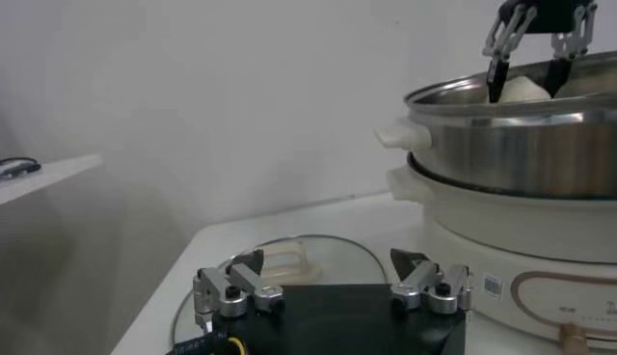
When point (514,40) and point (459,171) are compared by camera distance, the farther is point (514,40).
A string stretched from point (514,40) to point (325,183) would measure 417 mm.
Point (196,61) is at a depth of 597 mm.
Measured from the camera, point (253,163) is 664 mm away.
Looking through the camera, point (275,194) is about 687 mm away.
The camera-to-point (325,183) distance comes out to 678 mm.
